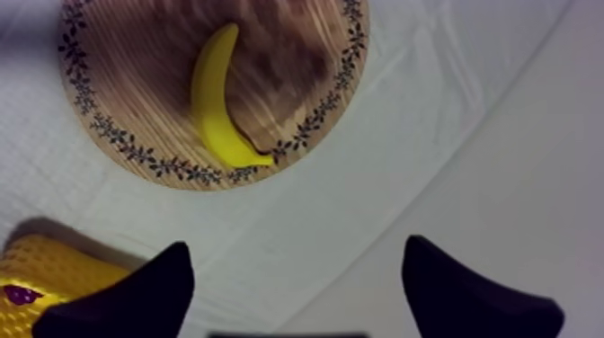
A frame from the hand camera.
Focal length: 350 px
### If I'm looking through this camera, how far away is the spot at pixel x=507, y=74?
Its depth is about 46.9 cm.

### Tell me the distance between the camera and the spot at pixel x=500, y=51.
It's about 44.1 cm away.

### Who is nearer to the camera, the spot at pixel x=82, y=120 or the spot at pixel x=580, y=280?
Should be the spot at pixel x=82, y=120.

### The spot at pixel x=75, y=104 vs the spot at pixel x=58, y=19: is the first one nearer the camera? Yes or no?
no

### Would you say the spot at pixel x=96, y=114 lies more than 50 cm from where the camera is? Yes or no?
no

